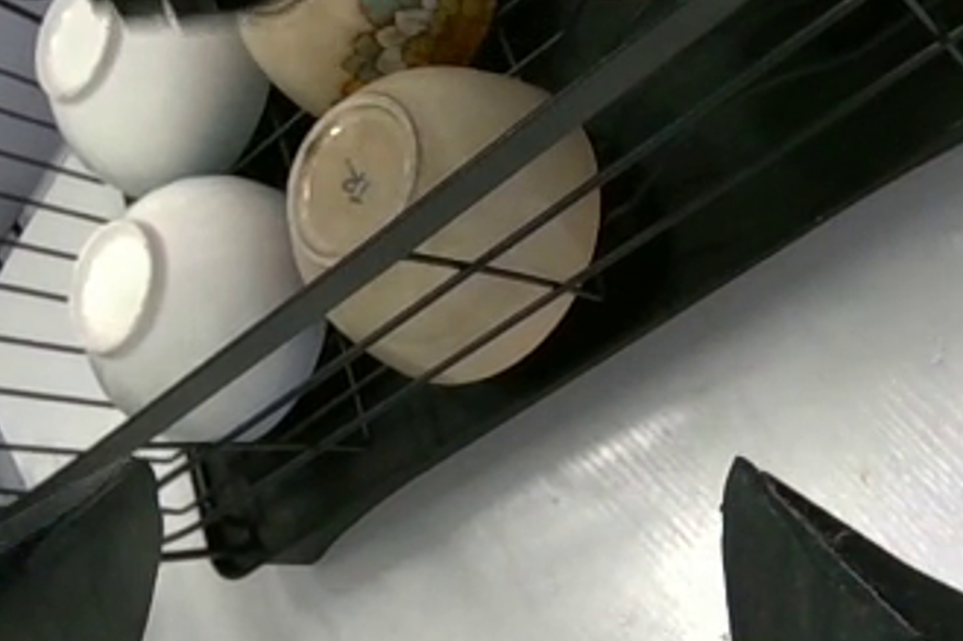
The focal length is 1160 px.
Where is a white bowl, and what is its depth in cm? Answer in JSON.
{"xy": [156, 98], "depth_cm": 49.6}
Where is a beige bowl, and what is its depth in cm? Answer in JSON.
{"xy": [411, 4], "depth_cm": 42.7}
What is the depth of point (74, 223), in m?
0.716
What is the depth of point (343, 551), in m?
0.531
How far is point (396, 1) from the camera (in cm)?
42.4
